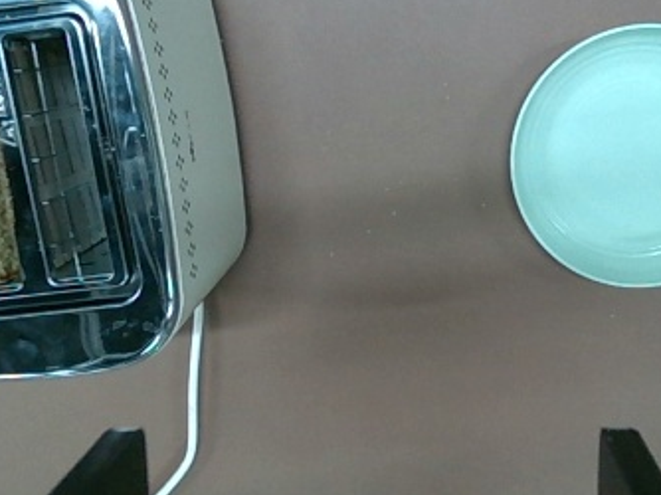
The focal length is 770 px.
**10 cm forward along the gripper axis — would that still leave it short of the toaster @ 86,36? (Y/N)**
Y.

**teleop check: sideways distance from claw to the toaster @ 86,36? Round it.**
Left 0.17 m.

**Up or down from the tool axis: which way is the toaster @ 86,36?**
Up.

